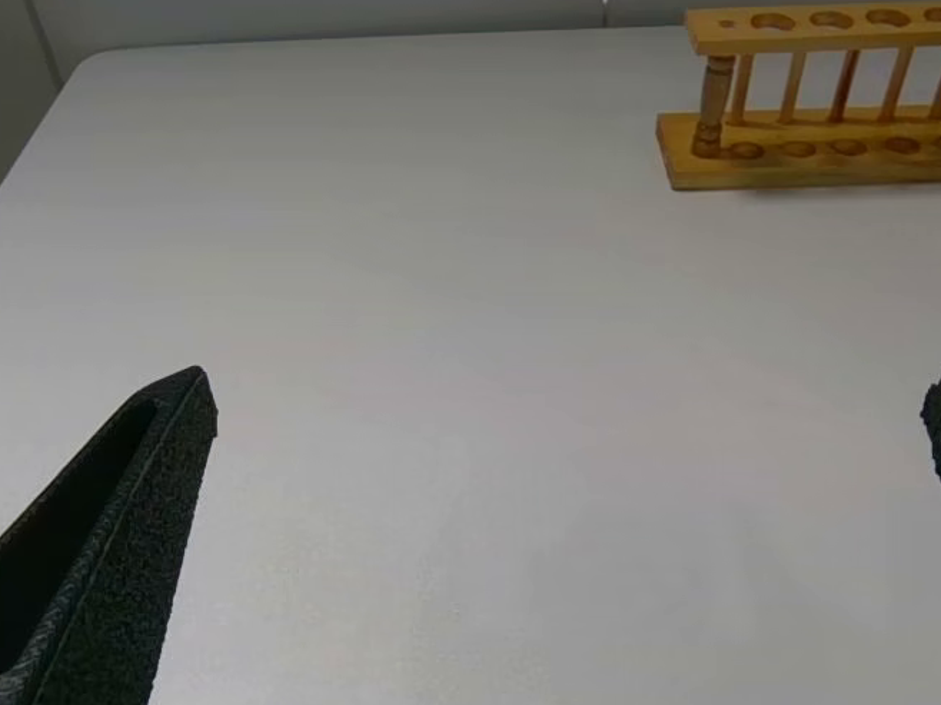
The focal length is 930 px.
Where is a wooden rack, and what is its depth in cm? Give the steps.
Pixel: (895, 142)
Endpoints: (902, 3), (908, 181)
Apparent size = √((908 - 902)² + (181 - 3)²) = 178 px
Physical size ≈ 7.9 cm
Depth = focal length · physical size / apparent size = 930 · 7.9 / 178 = 41.3 cm
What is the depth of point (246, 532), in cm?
30.2
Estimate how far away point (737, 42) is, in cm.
39.8
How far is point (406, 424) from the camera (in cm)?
33.4
